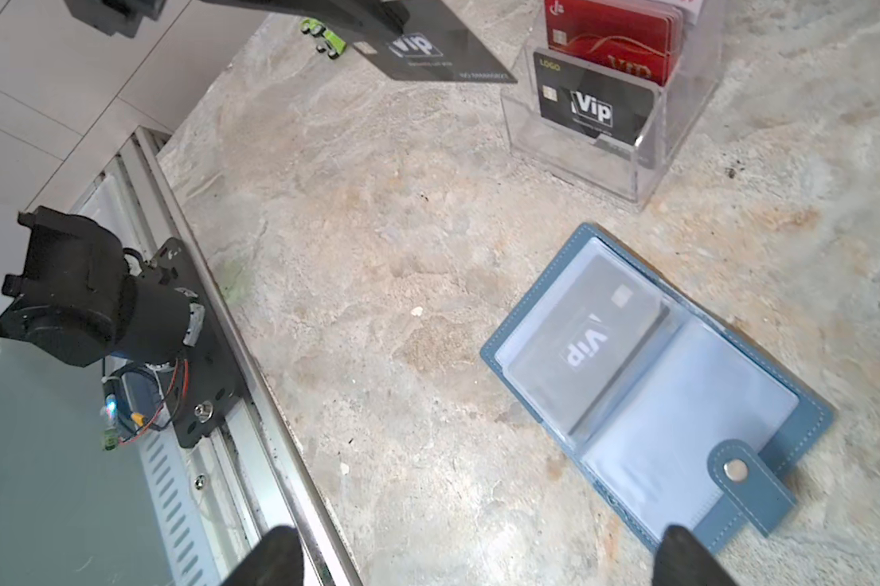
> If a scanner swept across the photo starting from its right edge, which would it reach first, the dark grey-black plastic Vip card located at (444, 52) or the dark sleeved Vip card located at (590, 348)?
The dark sleeved Vip card
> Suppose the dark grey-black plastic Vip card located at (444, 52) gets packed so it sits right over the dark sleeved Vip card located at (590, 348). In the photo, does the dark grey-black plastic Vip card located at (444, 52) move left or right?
Right
